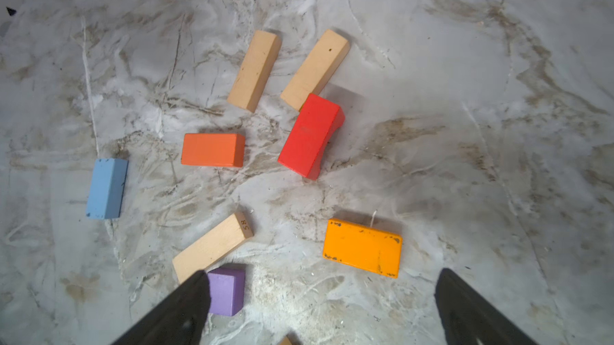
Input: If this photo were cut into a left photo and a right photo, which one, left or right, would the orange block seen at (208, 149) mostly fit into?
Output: left
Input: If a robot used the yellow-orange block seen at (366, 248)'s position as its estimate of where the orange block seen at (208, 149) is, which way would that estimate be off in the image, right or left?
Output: right
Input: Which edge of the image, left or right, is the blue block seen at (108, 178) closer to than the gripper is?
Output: left
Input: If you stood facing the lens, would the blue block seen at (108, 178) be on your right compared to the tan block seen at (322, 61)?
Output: yes
